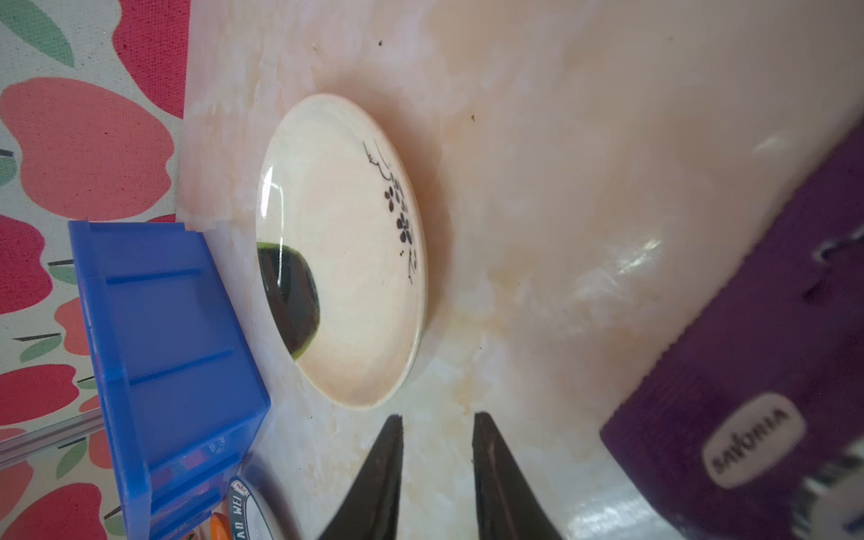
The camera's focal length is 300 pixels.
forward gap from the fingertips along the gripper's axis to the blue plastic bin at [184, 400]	10.6 centimetres.
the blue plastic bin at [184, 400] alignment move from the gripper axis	Left: 19.7 centimetres / down: 11.4 centimetres.
